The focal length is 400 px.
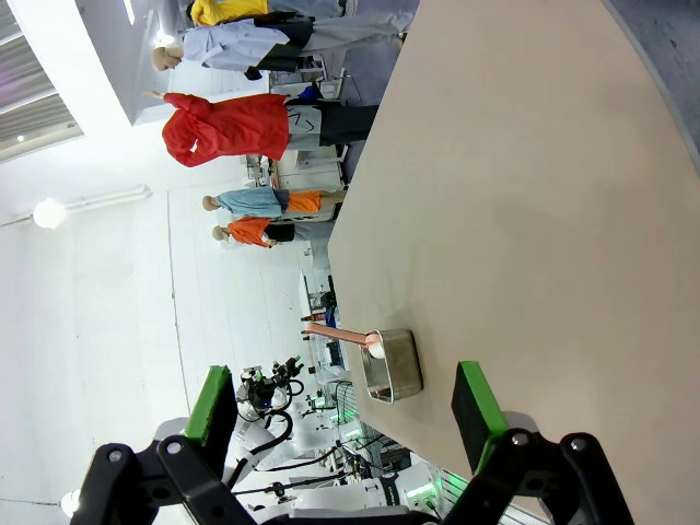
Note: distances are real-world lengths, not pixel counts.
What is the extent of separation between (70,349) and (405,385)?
5.37 metres

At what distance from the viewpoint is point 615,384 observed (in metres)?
0.23

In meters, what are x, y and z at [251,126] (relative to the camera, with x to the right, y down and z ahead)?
(-0.614, -0.868, 2.262)

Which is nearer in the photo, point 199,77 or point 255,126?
point 255,126

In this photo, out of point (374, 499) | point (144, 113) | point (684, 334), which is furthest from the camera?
point (144, 113)

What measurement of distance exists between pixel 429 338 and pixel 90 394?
17.304 ft

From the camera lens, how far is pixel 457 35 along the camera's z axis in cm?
35.6

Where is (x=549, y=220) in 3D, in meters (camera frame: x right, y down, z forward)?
(0.155, -0.038, 0.285)

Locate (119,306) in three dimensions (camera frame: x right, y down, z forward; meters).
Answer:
(-3.116, 0.506, 4.700)

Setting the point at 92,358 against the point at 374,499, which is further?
the point at 92,358

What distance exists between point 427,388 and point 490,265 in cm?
28.9

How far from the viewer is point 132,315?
4731mm

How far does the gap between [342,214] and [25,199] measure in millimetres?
5807

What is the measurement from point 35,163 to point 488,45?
18.200 ft

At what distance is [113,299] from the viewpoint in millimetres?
4692

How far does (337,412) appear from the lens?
2.88 metres

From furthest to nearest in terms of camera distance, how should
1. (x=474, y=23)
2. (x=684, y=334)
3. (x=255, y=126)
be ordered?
(x=255, y=126) → (x=474, y=23) → (x=684, y=334)

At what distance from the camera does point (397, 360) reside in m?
0.61

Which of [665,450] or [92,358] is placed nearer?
[665,450]

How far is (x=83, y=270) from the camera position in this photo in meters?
4.64

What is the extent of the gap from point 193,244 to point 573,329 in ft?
18.41

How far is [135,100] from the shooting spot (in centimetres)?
387.6

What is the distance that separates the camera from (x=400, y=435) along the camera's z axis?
0.78 m
